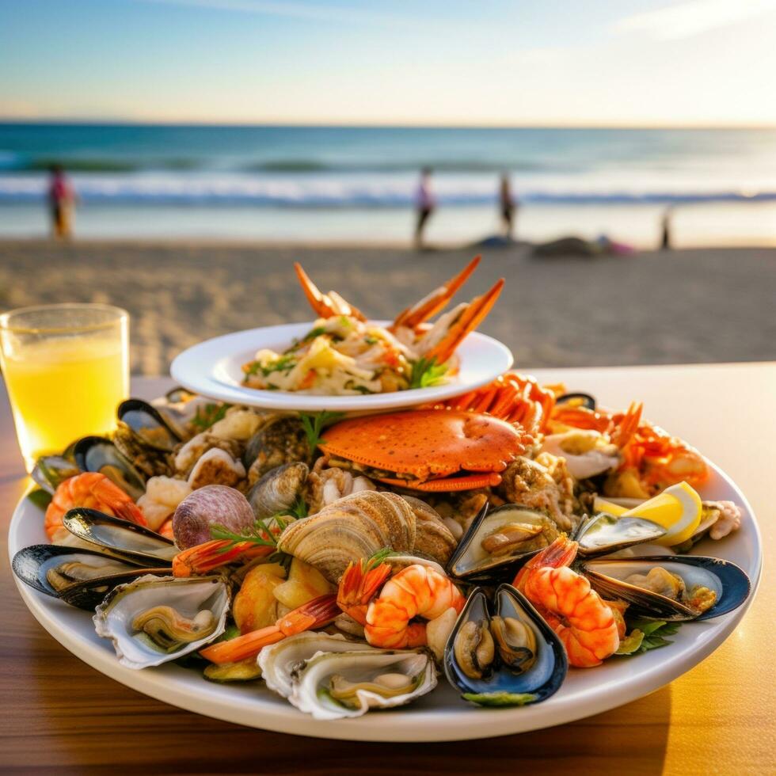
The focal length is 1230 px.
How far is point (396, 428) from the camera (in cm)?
80.5
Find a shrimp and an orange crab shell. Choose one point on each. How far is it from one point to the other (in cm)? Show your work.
Shrimp: pixel (569, 604), depth ≈ 61.4 cm
Orange crab shell: pixel (431, 446), depth ≈ 77.5 cm
Offset across the image ≈ 9.6 cm
Depth offset = 77.5 - 61.4 = 16.1 cm
Distance = √(offset across the image² + depth offset²) = √(9.6² + 16.1²) = 18.7 cm
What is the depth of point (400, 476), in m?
0.759
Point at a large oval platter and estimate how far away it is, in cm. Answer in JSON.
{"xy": [435, 705], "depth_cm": 58.6}
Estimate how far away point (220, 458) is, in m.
0.804
